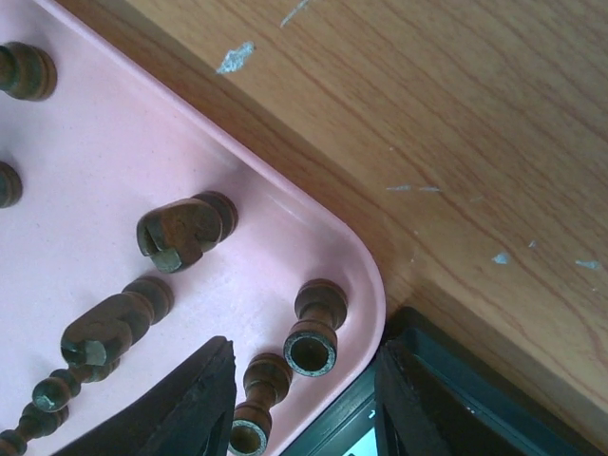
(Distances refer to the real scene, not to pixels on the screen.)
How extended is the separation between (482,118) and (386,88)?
0.028 m

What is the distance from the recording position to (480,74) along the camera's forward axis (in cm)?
10.2

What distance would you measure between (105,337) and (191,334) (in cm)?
3.8

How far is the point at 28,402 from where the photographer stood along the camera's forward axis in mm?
155

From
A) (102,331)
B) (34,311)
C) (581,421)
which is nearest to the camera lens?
(102,331)

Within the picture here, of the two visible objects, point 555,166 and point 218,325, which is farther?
point 218,325

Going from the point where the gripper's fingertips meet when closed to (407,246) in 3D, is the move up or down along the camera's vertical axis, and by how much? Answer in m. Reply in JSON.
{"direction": "up", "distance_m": 0.028}

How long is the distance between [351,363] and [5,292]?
135 mm

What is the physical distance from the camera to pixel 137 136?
0.119 meters

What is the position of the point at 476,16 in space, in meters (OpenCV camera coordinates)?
(0.046, -0.056, 0.098)

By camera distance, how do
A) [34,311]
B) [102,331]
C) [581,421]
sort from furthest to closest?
1. [34,311]
2. [581,421]
3. [102,331]

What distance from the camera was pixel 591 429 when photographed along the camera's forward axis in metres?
0.122

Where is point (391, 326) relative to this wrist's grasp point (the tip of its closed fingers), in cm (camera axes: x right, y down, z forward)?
(2.7, -0.2, 2.3)

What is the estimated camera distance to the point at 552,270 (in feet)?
0.365

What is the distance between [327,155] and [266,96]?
1.00 inches

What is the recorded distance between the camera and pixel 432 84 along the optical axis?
104mm

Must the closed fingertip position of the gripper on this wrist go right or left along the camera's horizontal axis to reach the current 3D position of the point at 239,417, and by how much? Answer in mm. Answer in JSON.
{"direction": "left", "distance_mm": 19}

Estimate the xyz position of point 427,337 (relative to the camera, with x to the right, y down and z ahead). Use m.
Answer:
(0.036, 0.032, 0.108)

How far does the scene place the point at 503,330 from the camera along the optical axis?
0.388 feet

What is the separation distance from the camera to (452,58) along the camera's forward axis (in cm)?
10.2

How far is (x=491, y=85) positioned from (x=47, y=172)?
0.472 ft

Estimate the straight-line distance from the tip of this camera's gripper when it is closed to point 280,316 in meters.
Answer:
0.033

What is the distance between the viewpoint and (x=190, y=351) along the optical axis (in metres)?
0.136

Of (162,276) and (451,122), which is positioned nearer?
(451,122)

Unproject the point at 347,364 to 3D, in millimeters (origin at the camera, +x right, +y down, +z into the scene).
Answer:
(14, 44, 118)
